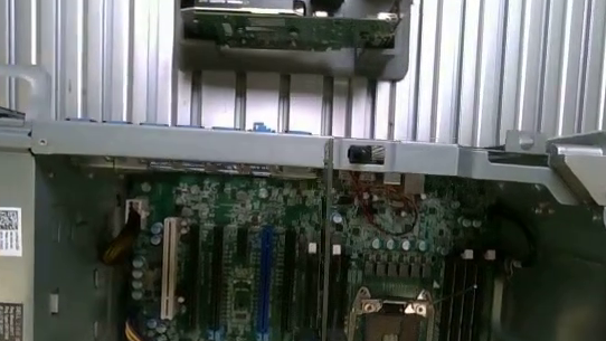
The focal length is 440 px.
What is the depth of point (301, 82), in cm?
39.6
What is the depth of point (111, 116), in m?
0.388
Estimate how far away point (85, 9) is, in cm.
38.1
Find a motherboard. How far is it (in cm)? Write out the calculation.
Pixel: (232, 257)
Edges: (128, 286), (440, 284)
Apparent size = sqrt((440 - 128)^2 + (286 - 284)^2) = 312 px
Physical size: about 27.4 cm
Depth = focal length * physical size / apparent size = 440 * 27.4 / 312 = 38.6 cm
